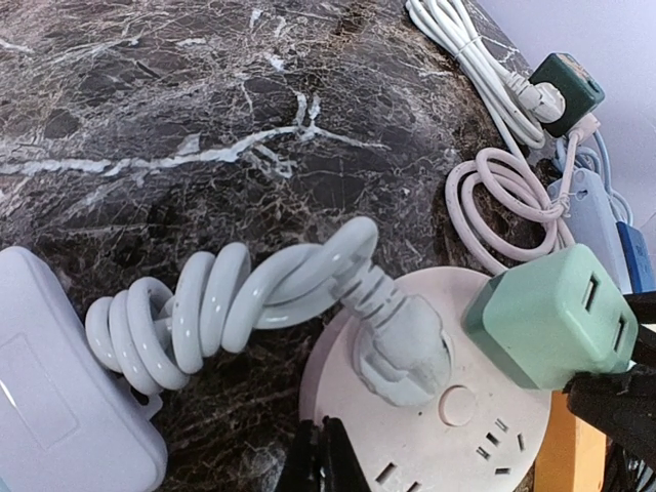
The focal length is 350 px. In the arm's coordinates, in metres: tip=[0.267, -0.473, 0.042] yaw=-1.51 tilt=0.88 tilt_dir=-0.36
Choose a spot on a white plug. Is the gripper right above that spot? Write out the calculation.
White plug: at (405, 350)
Spot straight below the gripper: (290, 421)
Offset right in the image ≈ 0.012 m
Offset up in the image ≈ 0.023 m
Image right, in the arm's axes = (cos(yaw), sin(yaw)) = (cos(-1.51), sin(-1.51)) = (0.061, -0.998)
Image up, in the arm's axes = (-sin(yaw), cos(yaw)) = (0.998, 0.061)
Move = offset right × image right + offset up × image up = 0.012 × (0.061, -0.998) + 0.023 × (0.998, 0.061) = (0.024, -0.011) m
Target = tip + move = (0.267, -0.473) + (0.024, -0.011) = (0.291, -0.484) m
Distance to move = √(0.024² + (-0.011)²) = 0.026 m
Lined up (within 0.02 m)? 0.026 ≥ 0.02, so no
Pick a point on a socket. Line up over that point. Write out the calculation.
Socket: at (431, 451)
Spot straight below the gripper: (290, 421)
Offset right in the image ≈ 0.036 m
Offset up in the image ≈ -0.011 m
Image right, in the arm's axes = (cos(yaw), sin(yaw)) = (cos(-1.51), sin(-1.51)) = (0.061, -0.998)
Image up, in the arm's axes = (-sin(yaw), cos(yaw)) = (0.998, 0.061)
Move = offset right × image right + offset up × image up = 0.036 × (0.061, -0.998) + (-0.011) × (0.998, 0.061) = (-0.009, -0.037) m
Target = tip + move = (0.267, -0.473) + (-0.009, -0.037) = (0.258, -0.510) m
Distance to move = √((-0.009)² + (-0.037)²) = 0.038 m
Lined up to begin with (within 0.02 m)? 0.038 ≥ 0.02, so no
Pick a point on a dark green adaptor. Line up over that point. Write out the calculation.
Dark green adaptor: at (566, 91)
Spot straight below the gripper: (290, 421)
Offset right in the image ≈ 0.215 m
Offset up in the image ≈ 0.216 m
Image right, in the arm's axes = (cos(yaw), sin(yaw)) = (cos(-1.51), sin(-1.51)) = (0.061, -0.998)
Image up, in the arm's axes = (-sin(yaw), cos(yaw)) = (0.998, 0.061)
Move = offset right × image right + offset up × image up = 0.215 × (0.061, -0.998) + 0.216 × (0.998, 0.061) = (0.229, -0.201) m
Target = tip + move = (0.267, -0.473) + (0.229, -0.201) = (0.496, -0.674) m
Distance to move = √(0.229² + (-0.201)²) = 0.305 m
Lined up to begin with (within 0.02 m)? 0.305 ≥ 0.02, so no
